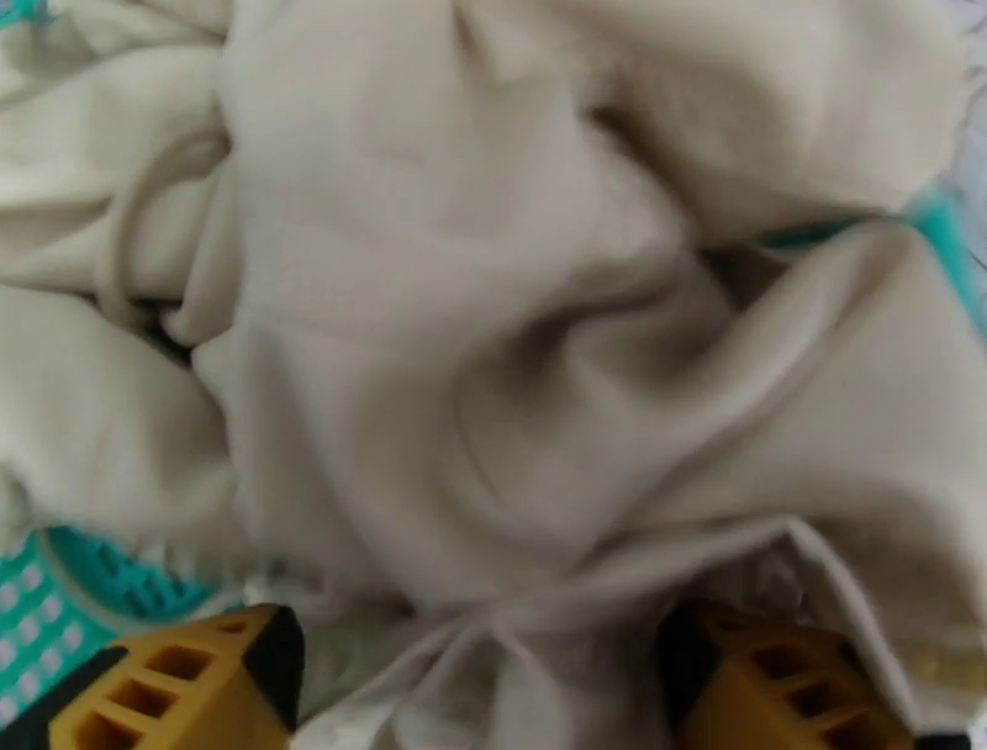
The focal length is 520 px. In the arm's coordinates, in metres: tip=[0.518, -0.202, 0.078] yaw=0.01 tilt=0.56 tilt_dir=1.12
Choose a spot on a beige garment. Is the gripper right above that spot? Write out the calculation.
Beige garment: at (495, 405)
Going straight down, the gripper lands at: (504, 638)
Offset right in the image ≈ -0.008 m
Offset up in the image ≈ 0.045 m
Image right, in the arm's axes = (cos(yaw), sin(yaw)) = (cos(0.01), sin(0.01)) = (1.000, 0.010)
Image up, in the arm's axes = (-sin(yaw), cos(yaw)) = (-0.010, 1.000)
Move = offset right × image right + offset up × image up = -0.008 × (1.000, 0.010) + 0.045 × (-0.010, 1.000) = (-0.008, 0.045) m
Goal = tip + move = (0.518, -0.202) + (-0.008, 0.045) = (0.510, -0.157) m
Distance to move = √((-0.008)² + 0.045²) = 0.046 m
Lined up (within 0.02 m)? 0.046 ≥ 0.02, so no
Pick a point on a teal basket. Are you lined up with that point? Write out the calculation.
Teal basket: at (121, 590)
Going straight down, the gripper lands at: (504, 638)
Offset right in the image ≈ -0.104 m
Offset up in the image ≈ -0.012 m, ignoring height (the point only appears above the landing spot because of the viewpoint)
Image right, in the arm's axes = (cos(yaw), sin(yaw)) = (cos(0.01), sin(0.01)) = (1.000, 0.010)
Image up, in the arm's axes = (-sin(yaw), cos(yaw)) = (-0.010, 1.000)
Move = offset right × image right + offset up × image up = -0.104 × (1.000, 0.010) + (-0.012) × (-0.010, 1.000) = (-0.104, -0.013) m
Goal = tip + move = (0.518, -0.202) + (-0.104, -0.013) = (0.414, -0.215) m
Distance to move = √((-0.104)² + (-0.013)²) = 0.105 m
Lined up (within 0.02 m)? 0.105 ≥ 0.02, so no
